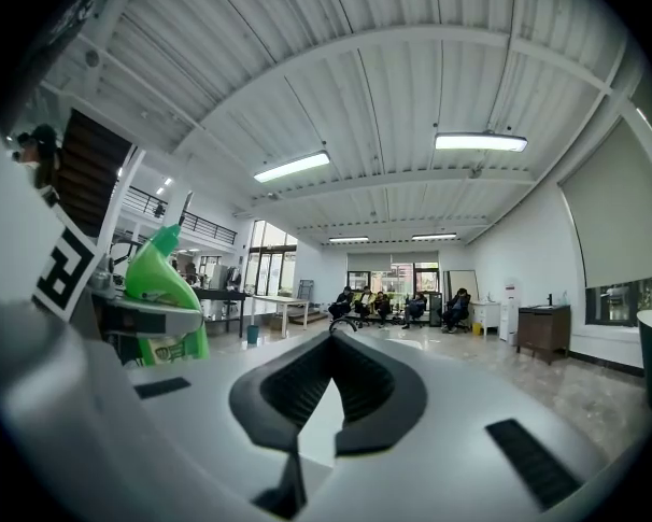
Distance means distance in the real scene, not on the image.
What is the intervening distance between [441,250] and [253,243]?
23.611ft

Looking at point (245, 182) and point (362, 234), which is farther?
point (362, 234)

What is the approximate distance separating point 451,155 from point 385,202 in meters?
1.71

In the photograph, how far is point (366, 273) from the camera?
18.401 feet

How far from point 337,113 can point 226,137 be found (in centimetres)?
162.7

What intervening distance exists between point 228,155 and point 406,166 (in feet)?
9.60

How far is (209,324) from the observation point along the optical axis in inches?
105.60

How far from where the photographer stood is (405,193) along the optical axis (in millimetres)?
2888

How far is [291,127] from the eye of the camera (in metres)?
1.70

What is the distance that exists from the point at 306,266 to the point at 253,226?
2807mm

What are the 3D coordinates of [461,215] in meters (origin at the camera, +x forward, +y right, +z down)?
(3.339, 3.479, -1.127)

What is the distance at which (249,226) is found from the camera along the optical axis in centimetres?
638.1

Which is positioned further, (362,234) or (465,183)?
(362,234)

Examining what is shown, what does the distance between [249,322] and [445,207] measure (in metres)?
5.32

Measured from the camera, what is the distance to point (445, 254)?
15.836 feet

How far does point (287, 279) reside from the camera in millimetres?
5937

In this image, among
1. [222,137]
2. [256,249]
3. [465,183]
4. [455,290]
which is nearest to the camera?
[222,137]

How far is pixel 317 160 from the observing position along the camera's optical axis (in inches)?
74.56

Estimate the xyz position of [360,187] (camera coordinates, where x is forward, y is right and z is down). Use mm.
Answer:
(2579, 597, -1252)

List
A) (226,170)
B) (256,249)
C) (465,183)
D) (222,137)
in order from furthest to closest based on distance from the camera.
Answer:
1. (256,249)
2. (226,170)
3. (465,183)
4. (222,137)

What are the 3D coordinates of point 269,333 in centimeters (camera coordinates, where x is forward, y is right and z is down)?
(345.6, -128.3, 164.6)

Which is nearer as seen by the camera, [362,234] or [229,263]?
[362,234]

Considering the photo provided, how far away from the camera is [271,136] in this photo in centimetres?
183.4
